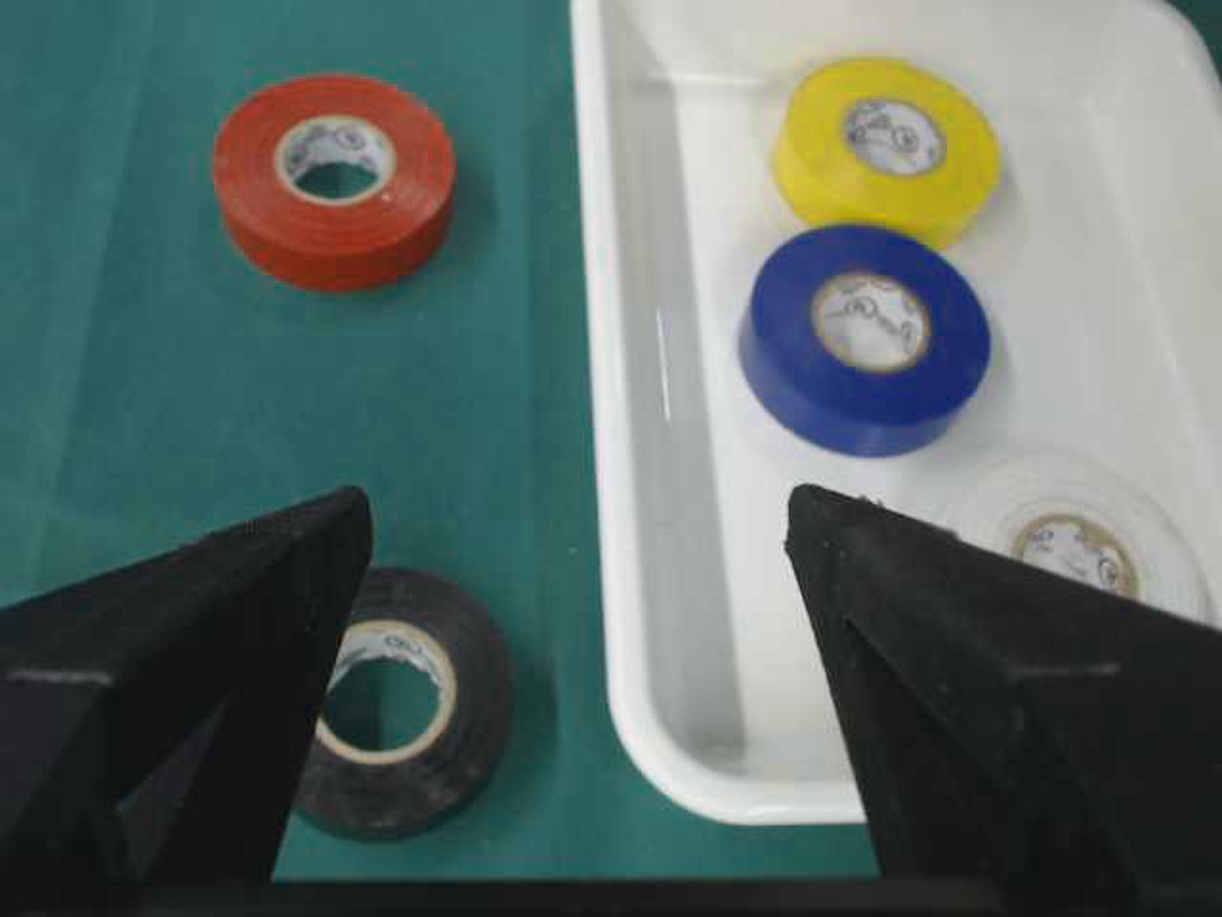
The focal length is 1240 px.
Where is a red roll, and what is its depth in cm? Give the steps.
Position in the image: (367, 239)
Edges: (214, 183), (453, 183)
Size in pixels = 453 − 214 = 239 px
True size ≈ 7.0 cm
Depth = focal length × true size / size in pixels = 1240 × 7.0 / 239 = 36.3 cm
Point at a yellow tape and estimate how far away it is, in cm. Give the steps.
Position in the image: (884, 144)
Edges: (783, 129), (998, 169)
Size in pixels = √((998 − 783)² + (169 − 129)²) = 219 px
True size ≈ 7.2 cm
Depth = focal length × true size / size in pixels = 1240 × 7.2 / 219 = 40.8 cm
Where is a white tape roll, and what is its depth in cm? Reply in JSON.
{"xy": [1058, 514], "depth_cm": 34.4}
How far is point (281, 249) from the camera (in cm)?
35.8
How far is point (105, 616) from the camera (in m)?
0.103
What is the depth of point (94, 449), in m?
0.336
